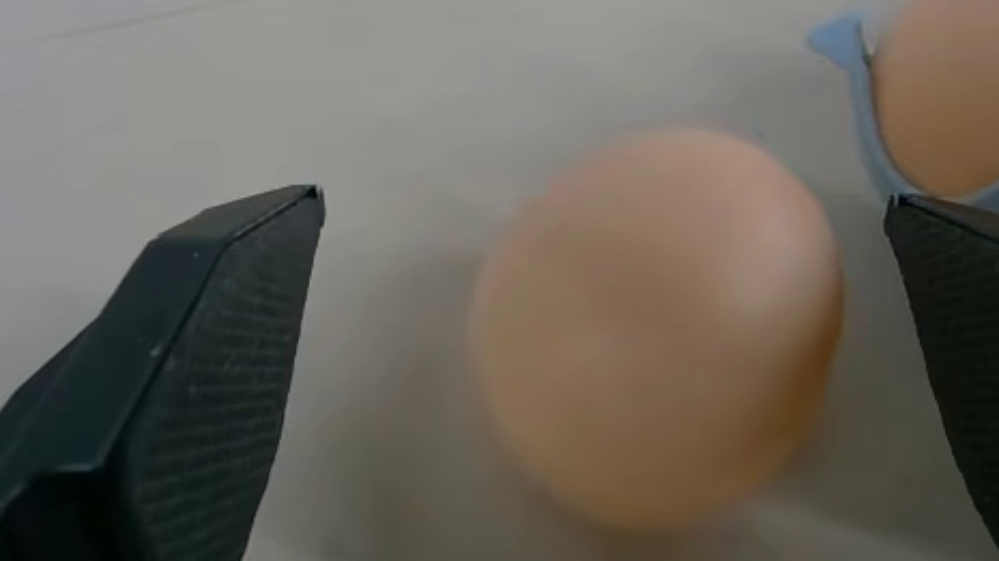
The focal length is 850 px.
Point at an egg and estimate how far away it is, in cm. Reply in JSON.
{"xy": [658, 319], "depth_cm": 8.8}
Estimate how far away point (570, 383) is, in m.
0.09
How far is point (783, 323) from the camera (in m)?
0.09
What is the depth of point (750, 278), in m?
0.09
